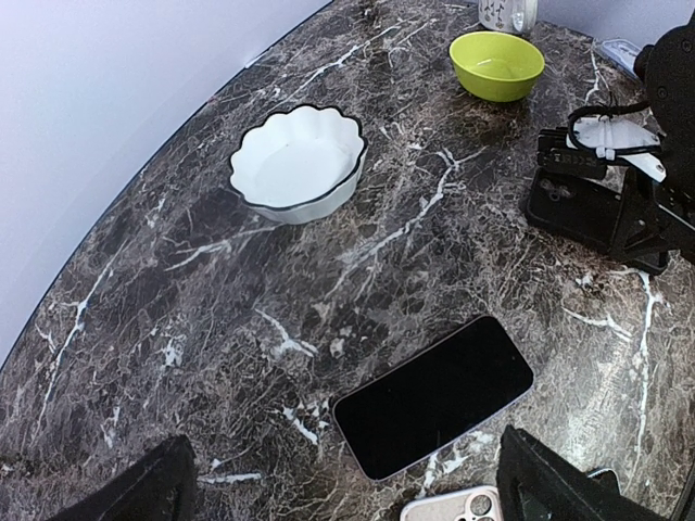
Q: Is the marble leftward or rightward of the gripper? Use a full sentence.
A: With respect to the fingers, the marble is located on the left.
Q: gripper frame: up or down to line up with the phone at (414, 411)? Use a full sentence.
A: For pointing at the phone at (414, 411), the required vertical shift in the end effector's frame is down.
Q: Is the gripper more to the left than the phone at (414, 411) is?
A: yes
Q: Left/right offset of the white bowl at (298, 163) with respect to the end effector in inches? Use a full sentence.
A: Centering the tool tip on the white bowl calls for a sideways translation of 1.9 inches to the left.
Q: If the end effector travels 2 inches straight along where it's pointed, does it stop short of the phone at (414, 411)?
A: yes
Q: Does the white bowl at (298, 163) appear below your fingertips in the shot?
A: No.
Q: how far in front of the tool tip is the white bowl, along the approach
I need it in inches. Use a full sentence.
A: Along where the gripper points, the separation between its tips and the white bowl is 13.1 inches.
